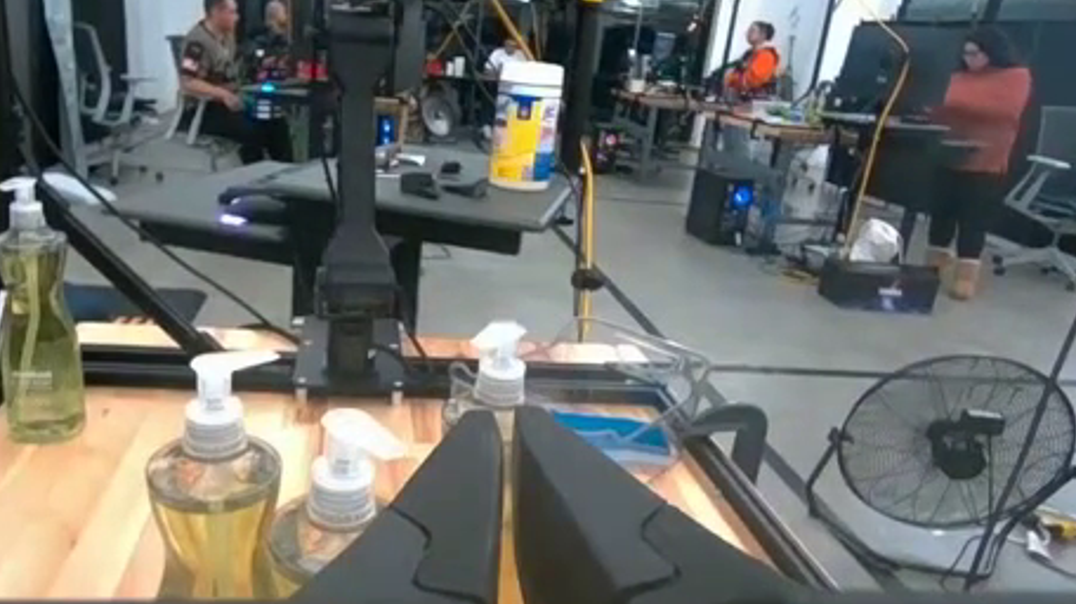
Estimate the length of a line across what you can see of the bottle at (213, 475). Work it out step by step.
Actual size ≈ 6.0 cm
Edge pixels: (147, 475), (279, 475)
Apparent size = 279 - 147 = 132 px
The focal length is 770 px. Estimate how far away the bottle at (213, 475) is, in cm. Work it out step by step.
Depth = focal length · actual size / apparent size = 770 · 6.0 / 132 = 35.0 cm
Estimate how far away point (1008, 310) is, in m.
4.33
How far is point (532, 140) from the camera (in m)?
1.31
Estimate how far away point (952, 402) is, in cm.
198.1
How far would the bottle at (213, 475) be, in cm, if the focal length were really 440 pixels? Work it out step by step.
Depth = focal length · actual size / apparent size = 440 · 6.0 / 132 = 20.0 cm
